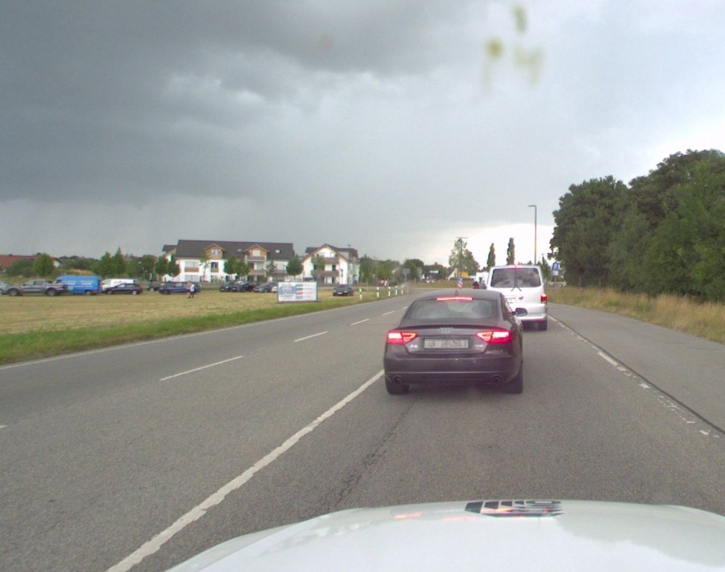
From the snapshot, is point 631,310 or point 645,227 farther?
point 645,227

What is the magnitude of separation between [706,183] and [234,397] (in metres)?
27.6

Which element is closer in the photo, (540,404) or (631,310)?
(540,404)

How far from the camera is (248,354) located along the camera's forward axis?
13555mm

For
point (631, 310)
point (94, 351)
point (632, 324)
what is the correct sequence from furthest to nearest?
point (631, 310) > point (632, 324) > point (94, 351)

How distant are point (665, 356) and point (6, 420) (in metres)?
10.3

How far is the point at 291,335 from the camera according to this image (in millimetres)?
18145

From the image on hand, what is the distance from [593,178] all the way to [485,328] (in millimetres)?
74040

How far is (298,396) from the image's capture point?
8.34 metres

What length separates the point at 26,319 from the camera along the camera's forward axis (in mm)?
39434

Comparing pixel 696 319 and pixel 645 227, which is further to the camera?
pixel 645 227

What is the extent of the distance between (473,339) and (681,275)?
24751 millimetres

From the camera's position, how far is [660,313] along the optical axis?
72.9 feet

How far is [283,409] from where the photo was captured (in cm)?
750

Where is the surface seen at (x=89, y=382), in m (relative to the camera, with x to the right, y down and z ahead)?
(-4.06, 1.49, 10.56)

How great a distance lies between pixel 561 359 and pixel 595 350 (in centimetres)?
170

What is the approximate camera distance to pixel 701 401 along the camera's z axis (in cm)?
647

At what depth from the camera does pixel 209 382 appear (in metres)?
9.88

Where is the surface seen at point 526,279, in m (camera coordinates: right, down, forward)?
(4.77, -0.19, 16.32)

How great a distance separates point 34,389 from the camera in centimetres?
1013

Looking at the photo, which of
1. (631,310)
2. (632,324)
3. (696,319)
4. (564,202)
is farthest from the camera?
(564,202)

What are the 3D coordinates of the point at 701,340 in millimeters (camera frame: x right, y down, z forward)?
(8965, 1453, 13963)

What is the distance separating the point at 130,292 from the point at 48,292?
9.26 m
